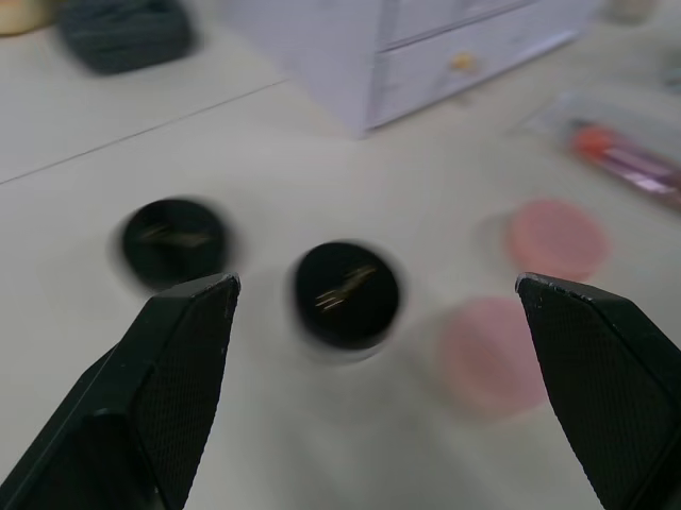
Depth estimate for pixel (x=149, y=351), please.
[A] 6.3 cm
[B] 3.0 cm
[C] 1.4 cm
[A]
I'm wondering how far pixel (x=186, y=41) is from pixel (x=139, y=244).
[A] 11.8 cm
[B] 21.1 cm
[B]
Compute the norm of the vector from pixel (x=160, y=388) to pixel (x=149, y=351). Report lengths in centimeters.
0.6 cm
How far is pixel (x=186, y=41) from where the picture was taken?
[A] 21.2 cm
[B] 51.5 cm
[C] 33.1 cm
[C]
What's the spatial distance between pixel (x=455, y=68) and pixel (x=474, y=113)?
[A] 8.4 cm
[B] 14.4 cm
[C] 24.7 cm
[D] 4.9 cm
[D]
